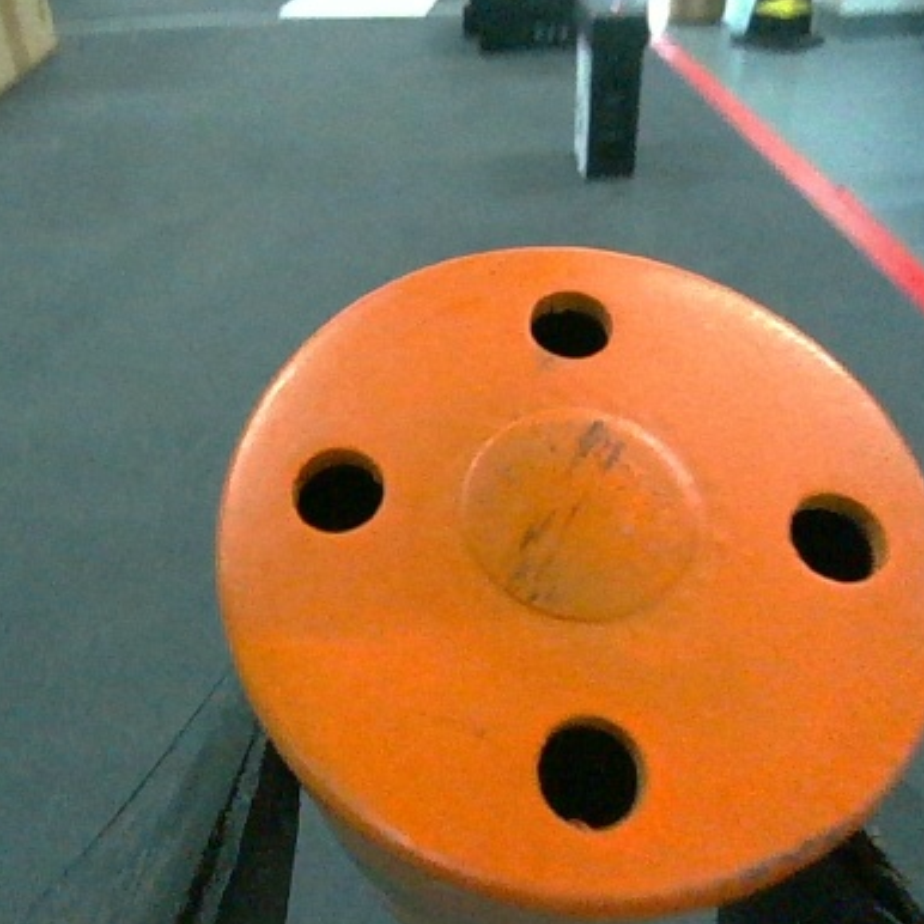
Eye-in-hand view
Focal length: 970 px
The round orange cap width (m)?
Roughly 0.049 metres.

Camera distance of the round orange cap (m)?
0.064 metres or so.

